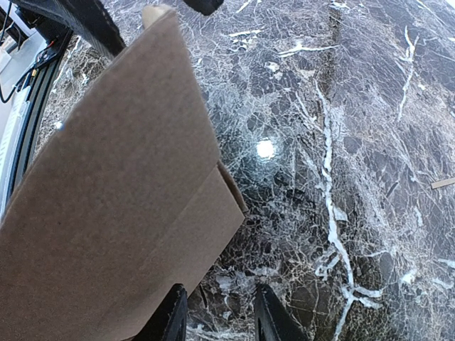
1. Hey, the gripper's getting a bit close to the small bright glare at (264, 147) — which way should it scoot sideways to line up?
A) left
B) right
B
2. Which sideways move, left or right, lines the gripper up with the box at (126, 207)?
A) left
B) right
A
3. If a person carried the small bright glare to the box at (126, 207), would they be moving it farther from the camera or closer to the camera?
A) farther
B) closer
B
